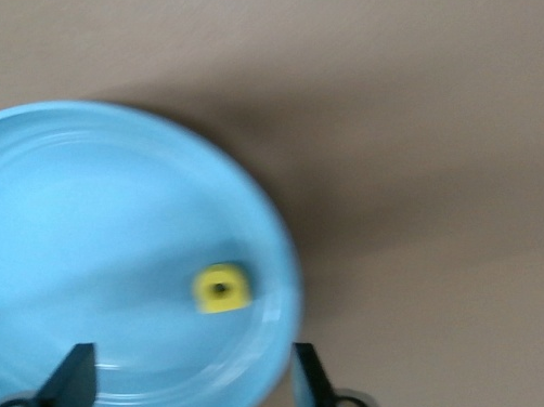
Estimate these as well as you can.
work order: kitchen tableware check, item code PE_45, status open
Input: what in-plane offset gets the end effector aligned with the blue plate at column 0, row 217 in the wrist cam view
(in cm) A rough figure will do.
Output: 10cm to the left, 5cm up
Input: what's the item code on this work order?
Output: the item code is PE_45.
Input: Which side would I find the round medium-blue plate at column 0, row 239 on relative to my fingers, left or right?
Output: Left
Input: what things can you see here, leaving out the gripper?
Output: a plate and a small yellow piece
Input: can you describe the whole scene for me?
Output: a round blue plate sits on a plain tan surface, partly cut off by the left edge, with a small yellow piece with a dark hole resting on it. two dark gripper tips poke in from the bottom, and a soft shadow falls to the right of the plate. the picture is a bit blurry.
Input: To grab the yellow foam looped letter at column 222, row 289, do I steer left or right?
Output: Right
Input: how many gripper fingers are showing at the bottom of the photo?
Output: two
